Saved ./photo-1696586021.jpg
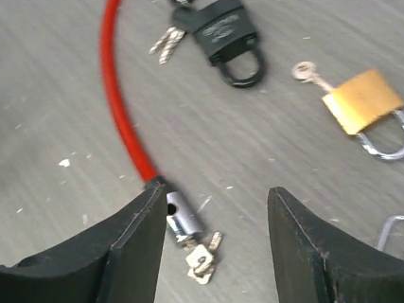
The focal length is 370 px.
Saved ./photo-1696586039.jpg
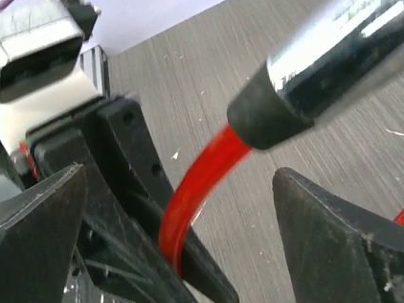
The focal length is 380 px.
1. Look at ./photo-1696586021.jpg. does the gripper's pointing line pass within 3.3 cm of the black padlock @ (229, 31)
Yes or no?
No
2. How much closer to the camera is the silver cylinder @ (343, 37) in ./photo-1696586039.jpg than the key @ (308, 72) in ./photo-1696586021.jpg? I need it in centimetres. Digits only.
23
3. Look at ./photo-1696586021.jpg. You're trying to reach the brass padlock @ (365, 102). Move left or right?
right
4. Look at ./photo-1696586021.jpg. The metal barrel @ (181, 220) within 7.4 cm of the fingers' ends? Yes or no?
No
